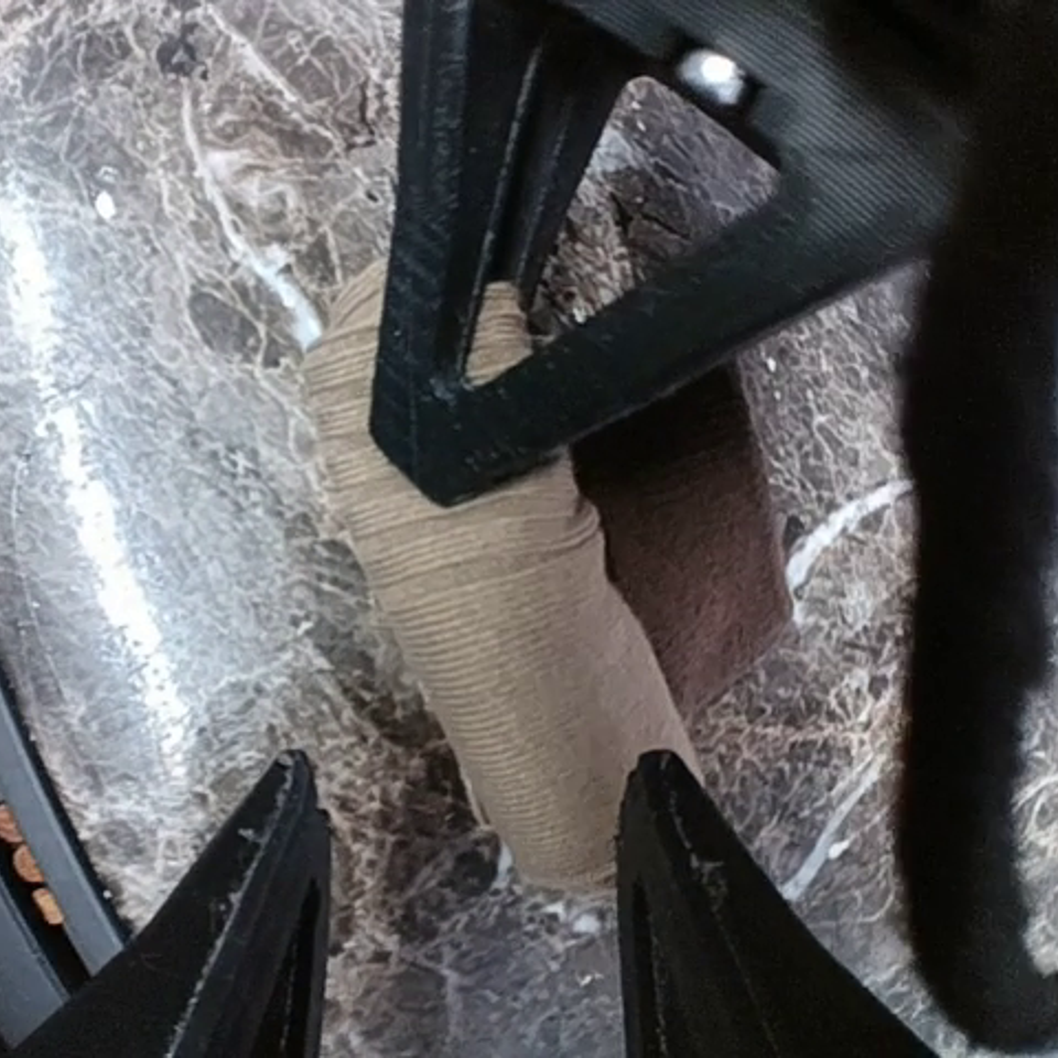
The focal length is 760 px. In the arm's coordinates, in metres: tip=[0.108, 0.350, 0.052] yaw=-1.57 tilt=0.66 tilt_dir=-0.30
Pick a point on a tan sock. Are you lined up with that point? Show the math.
Tan sock: pixel (530, 660)
Going straight down, the gripper lands at: (446, 755)
Gap right in the picture: about 0.010 m
Gap up in the picture: about 0.014 m
Picture right, in the arm's axes = (cos(yaw), sin(yaw)) = (cos(-1.57), sin(-1.57)) = (0.001, -1.000)
Picture up, in the arm's axes = (-sin(yaw), cos(yaw)) = (1.000, 0.001)
Move = gap right * picture right + gap up * picture up = 0.010 * (0.001, -1.000) + 0.014 * (1.000, 0.001) = (0.014, -0.010) m
Goal = tip + move = (0.108, 0.350) + (0.014, -0.010) = (0.122, 0.340) m
Distance to move = sqrt(0.014^2 + (-0.010)^2) = 0.017 m
Lined up (within 0.02 m)? 0.017 < 0.02, so yes
